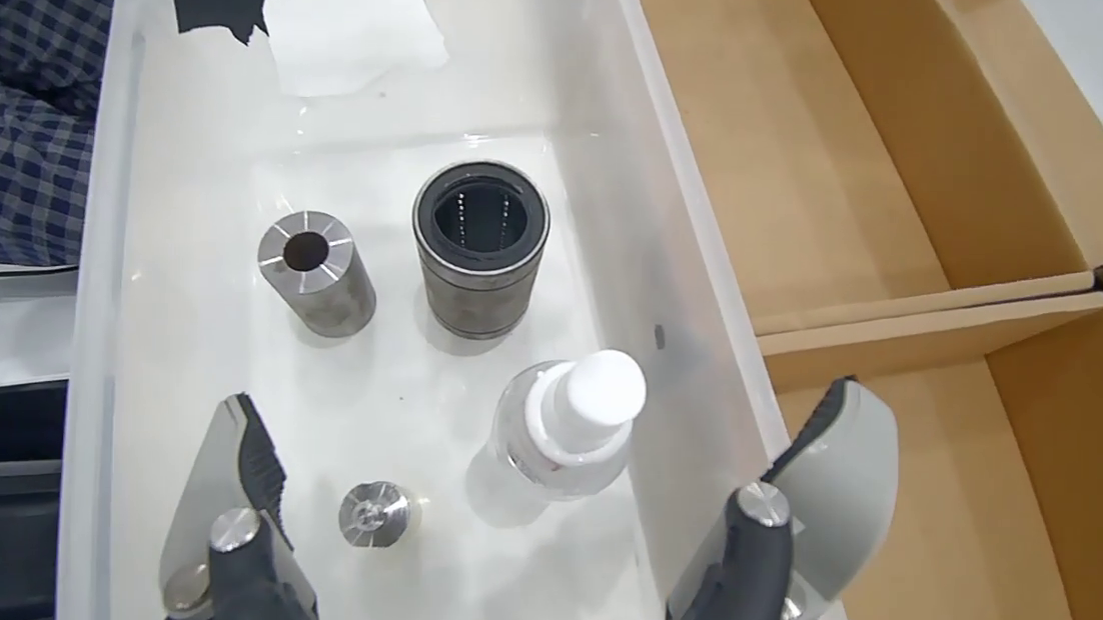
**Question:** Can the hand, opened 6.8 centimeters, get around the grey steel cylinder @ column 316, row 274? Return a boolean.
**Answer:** True

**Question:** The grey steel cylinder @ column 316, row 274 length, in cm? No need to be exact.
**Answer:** Approx. 6 centimeters

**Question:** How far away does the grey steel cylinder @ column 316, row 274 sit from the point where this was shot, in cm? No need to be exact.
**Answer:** Approx. 19 centimeters

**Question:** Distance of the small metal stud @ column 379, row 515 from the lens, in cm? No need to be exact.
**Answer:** Approx. 17 centimeters

